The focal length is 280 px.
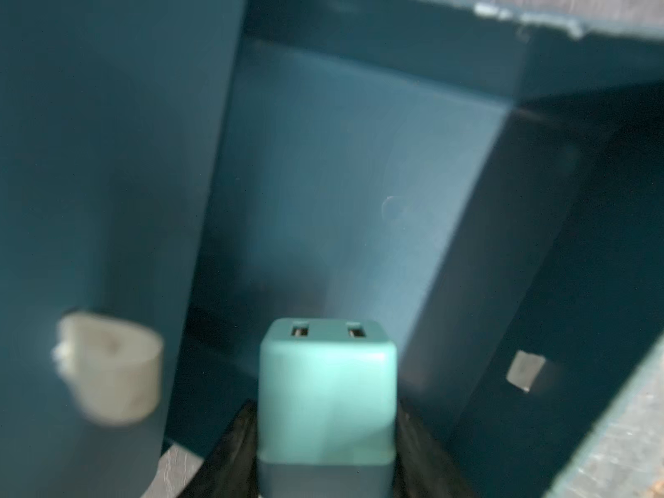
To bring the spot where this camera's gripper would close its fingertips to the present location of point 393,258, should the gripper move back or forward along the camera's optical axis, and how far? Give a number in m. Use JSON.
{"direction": "forward", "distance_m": 0.052}

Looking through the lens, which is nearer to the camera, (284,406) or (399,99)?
(284,406)

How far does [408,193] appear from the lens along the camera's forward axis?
139mm

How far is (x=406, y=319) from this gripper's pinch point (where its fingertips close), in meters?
0.072

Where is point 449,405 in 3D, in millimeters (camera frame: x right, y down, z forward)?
(64, 80, 152)

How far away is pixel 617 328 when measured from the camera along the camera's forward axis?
8.1 centimetres

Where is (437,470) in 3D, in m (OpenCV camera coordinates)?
(0.023, 0.046, 0.062)

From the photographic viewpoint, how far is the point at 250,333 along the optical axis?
6.94 inches

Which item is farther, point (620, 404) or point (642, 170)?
point (642, 170)

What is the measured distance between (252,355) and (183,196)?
132 millimetres

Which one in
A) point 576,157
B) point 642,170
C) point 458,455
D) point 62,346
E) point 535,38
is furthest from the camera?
point 458,455

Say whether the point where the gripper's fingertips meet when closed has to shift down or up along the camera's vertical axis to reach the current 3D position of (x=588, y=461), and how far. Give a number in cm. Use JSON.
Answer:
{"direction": "down", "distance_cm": 4.8}

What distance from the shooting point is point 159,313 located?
0.266 feet

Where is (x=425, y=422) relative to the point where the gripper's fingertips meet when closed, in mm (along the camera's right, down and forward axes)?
(55, 40, 63)

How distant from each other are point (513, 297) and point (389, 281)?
5.8 centimetres

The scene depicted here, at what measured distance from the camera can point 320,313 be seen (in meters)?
0.163

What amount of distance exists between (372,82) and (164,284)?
12.0 cm

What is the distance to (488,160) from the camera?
12.7 cm

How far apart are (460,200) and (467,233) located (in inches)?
0.59

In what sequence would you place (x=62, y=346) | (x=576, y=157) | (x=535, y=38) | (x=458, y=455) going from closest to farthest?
1. (x=62, y=346)
2. (x=535, y=38)
3. (x=576, y=157)
4. (x=458, y=455)

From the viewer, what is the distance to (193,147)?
0.231 feet

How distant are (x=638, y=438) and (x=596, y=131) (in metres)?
0.133

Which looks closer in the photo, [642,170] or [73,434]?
[73,434]

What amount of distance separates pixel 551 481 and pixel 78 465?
0.134 metres

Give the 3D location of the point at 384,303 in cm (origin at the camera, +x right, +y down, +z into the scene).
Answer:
(2.8, 2.8, 15.3)

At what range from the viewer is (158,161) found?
0.205 ft

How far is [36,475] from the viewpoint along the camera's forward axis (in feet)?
0.205
